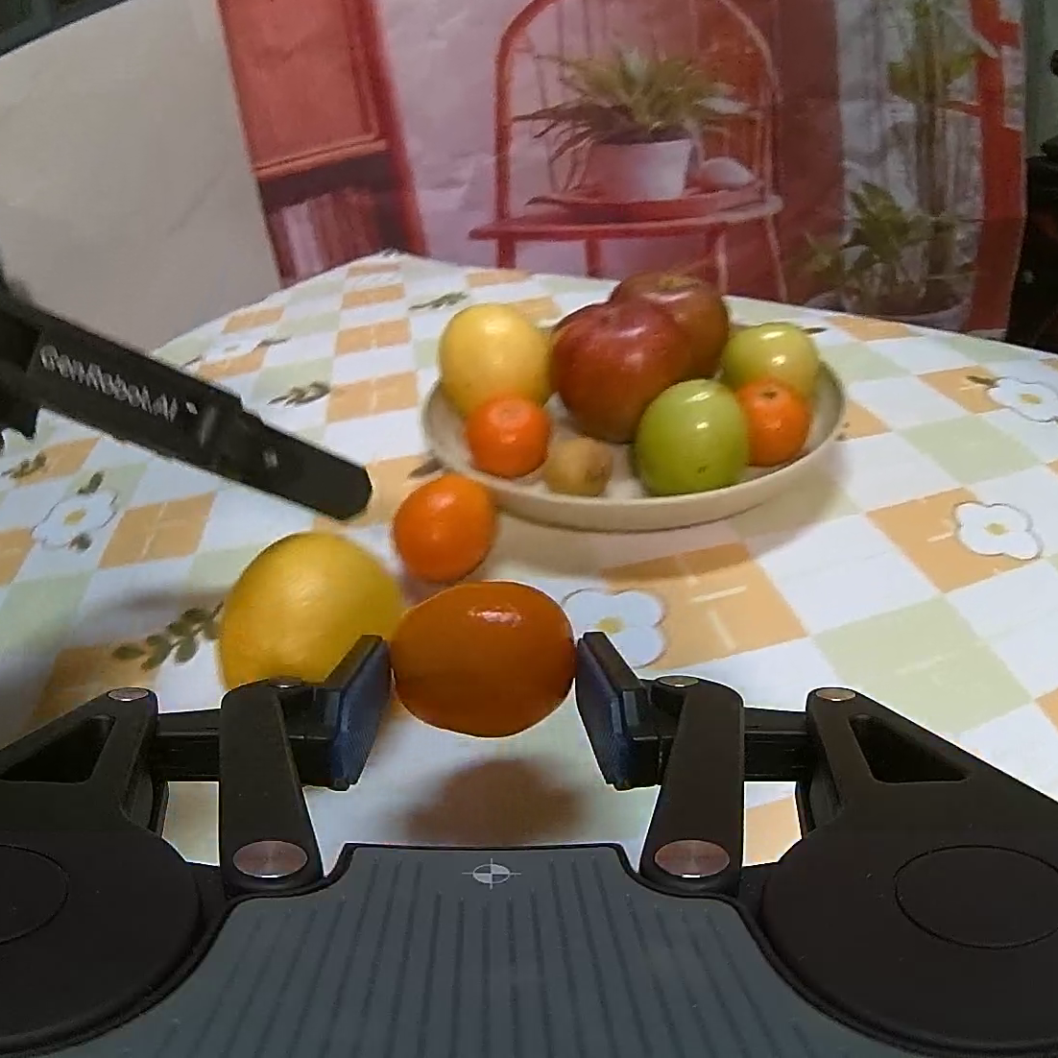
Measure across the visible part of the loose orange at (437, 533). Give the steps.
Actual size ≈ 3.9 cm
Opposite edges: (396, 554), (494, 505)
Apparent size = √((494 - 396)² + (554 - 505)²) = 110 px
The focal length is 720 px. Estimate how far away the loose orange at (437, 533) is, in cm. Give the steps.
Distance = focal length · actual size / apparent size = 720 · 3.9 / 110 = 25.5 cm
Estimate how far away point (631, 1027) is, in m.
0.04
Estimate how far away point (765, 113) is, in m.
0.86
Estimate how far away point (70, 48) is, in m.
0.98
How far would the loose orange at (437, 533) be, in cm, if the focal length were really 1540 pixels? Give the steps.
Distance = focal length · actual size / apparent size = 1540 · 3.9 / 110 = 54.6 cm
